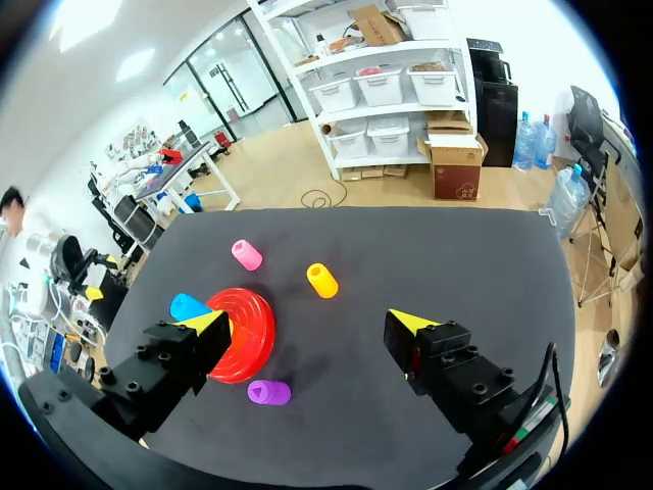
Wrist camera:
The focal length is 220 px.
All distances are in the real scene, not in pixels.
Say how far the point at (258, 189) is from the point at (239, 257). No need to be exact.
I get 196 centimeters.
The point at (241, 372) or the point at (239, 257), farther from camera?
It would be the point at (239, 257).
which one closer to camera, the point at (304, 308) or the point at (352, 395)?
The point at (352, 395) is closest.
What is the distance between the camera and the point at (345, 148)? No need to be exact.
About 162 centimeters.
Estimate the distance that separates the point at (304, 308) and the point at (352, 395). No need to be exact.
roughly 15 centimeters
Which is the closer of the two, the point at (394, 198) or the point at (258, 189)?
Pretty sure it's the point at (394, 198).
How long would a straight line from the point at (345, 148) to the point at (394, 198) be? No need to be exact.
Around 57 centimeters, point to point.
